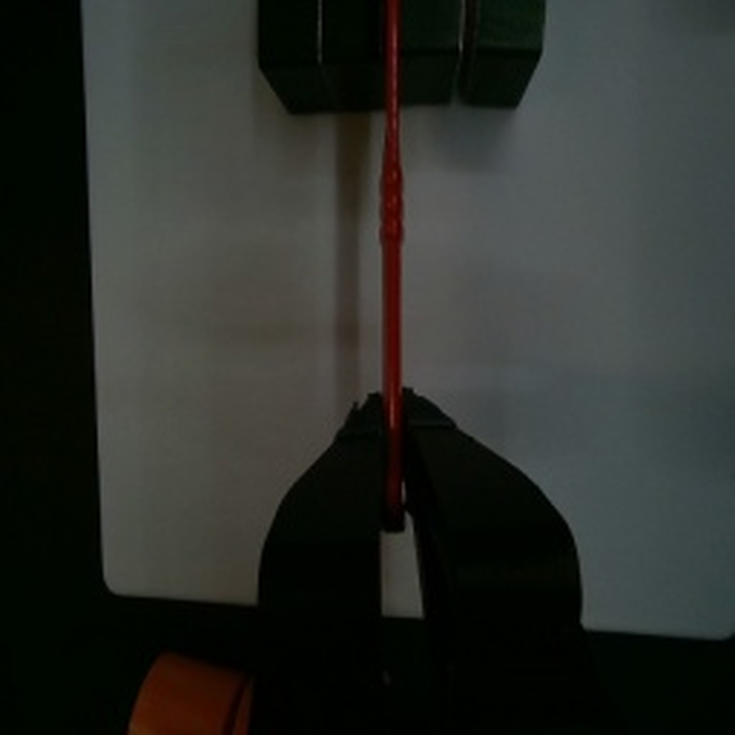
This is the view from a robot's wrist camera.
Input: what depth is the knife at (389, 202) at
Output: Its depth is about 116 millimeters.
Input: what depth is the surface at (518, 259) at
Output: Its depth is about 179 millimeters.
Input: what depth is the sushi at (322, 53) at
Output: Its depth is about 147 millimeters.
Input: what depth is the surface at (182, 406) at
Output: Its depth is about 198 millimeters.
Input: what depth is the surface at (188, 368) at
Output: Its depth is about 197 millimeters.
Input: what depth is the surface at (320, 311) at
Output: Its depth is about 189 millimeters.
